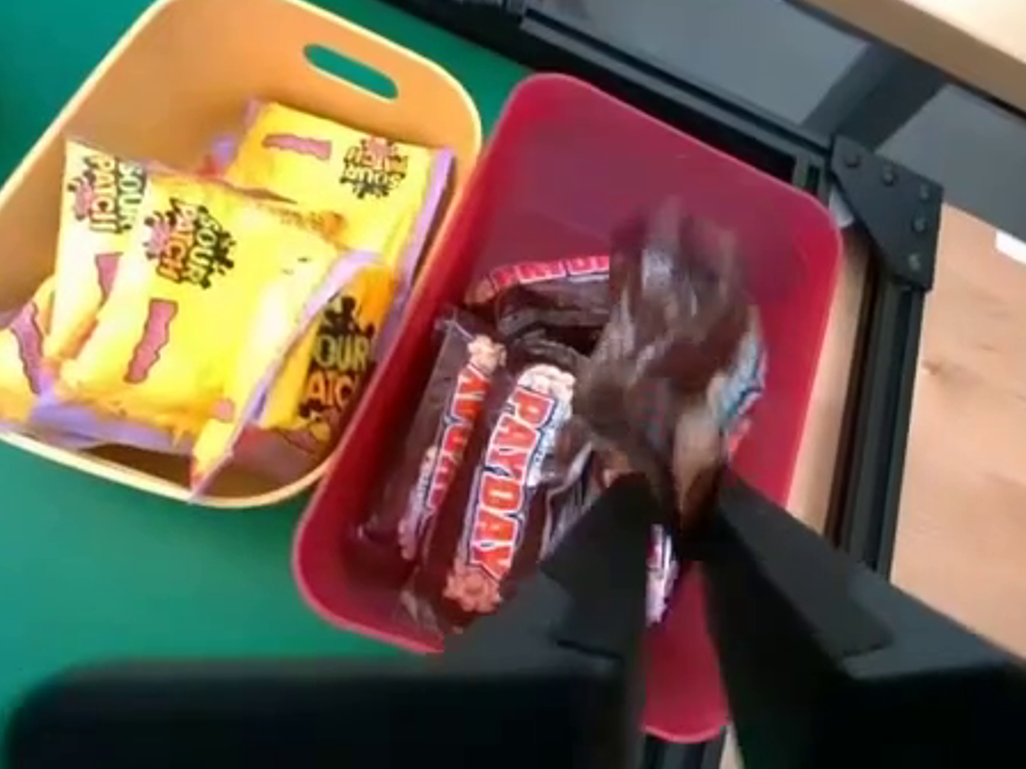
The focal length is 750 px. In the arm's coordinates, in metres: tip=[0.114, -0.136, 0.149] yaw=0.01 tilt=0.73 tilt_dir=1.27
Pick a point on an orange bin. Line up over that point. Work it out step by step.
Orange bin: at (37, 250)
Spot straight below the gripper: (511, 584)
Gap right in the picture: about -0.142 m
Gap up in the picture: about 0.080 m
Picture right, in the arm's axes = (cos(yaw), sin(yaw)) = (cos(0.01), sin(0.01)) = (1.000, 0.010)
Picture up, in the arm's axes = (-sin(yaw), cos(yaw)) = (-0.010, 1.000)
Move = gap right * picture right + gap up * picture up = -0.142 * (1.000, 0.010) + 0.080 * (-0.010, 1.000) = (-0.143, 0.079) m
Goal = tip + move = (0.114, -0.136) + (-0.143, 0.079) = (-0.029, -0.057) m
Length of the move = sqrt((-0.143)^2 + 0.079^2) = 0.163 m
Lined up to begin with (within 0.02 m)? 0.163 >= 0.02, so no
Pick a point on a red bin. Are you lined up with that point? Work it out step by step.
Red bin: at (782, 227)
Spot straight below the gripper: (511, 584)
Gap right in the picture: about 0.088 m
Gap up in the picture: about 0.129 m
Picture right, in the arm's axes = (cos(yaw), sin(yaw)) = (cos(0.01), sin(0.01)) = (1.000, 0.010)
Picture up, in the arm's axes = (-sin(yaw), cos(yaw)) = (-0.010, 1.000)
Move = gap right * picture right + gap up * picture up = 0.088 * (1.000, 0.010) + 0.129 * (-0.010, 1.000) = (0.087, 0.130) m
Goal = tip + move = (0.114, -0.136) + (0.087, 0.130) = (0.201, -0.006) m
Length of the move = sqrt(0.087^2 + 0.130^2) = 0.156 m
Lined up (within 0.02 m)? 0.156 >= 0.02, so no
